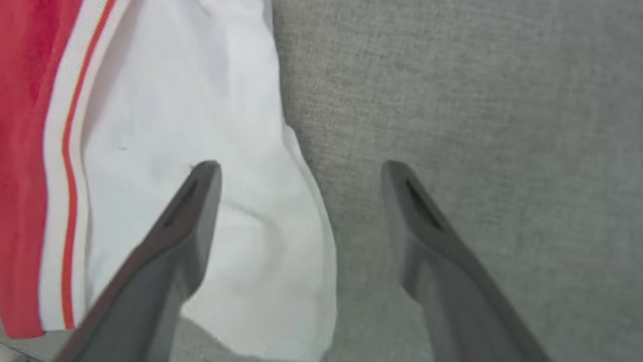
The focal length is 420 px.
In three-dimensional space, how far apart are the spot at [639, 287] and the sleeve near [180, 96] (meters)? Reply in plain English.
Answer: The segment joining the spot at [639, 287] and the sleeve near [180, 96] has a length of 0.164 m.
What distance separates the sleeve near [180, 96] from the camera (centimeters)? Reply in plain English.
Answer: The sleeve near [180, 96] sits 13.6 cm from the camera.
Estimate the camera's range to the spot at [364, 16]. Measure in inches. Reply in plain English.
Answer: In this image, the depth of the spot at [364, 16] is roughly 5.5 in.
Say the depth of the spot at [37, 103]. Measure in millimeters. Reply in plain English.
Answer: The spot at [37, 103] appears at a camera distance of 138 mm.
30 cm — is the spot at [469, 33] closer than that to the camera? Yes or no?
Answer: yes
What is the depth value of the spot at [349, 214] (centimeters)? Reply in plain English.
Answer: In camera coordinates, the spot at [349, 214] has a depth of 14.7 cm.
